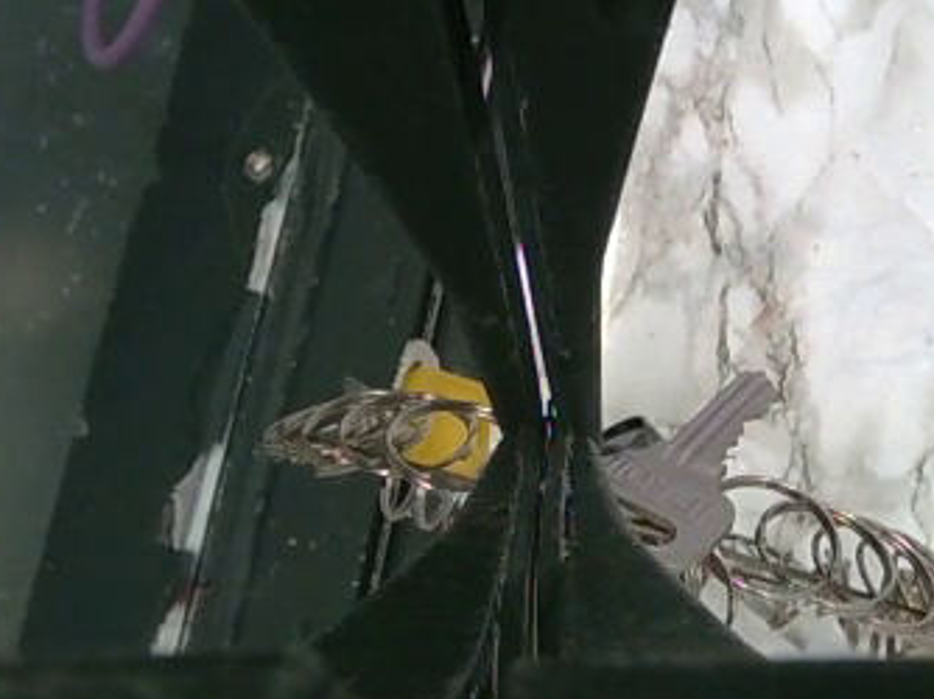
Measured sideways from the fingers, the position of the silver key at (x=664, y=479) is 1.6 cm to the right.
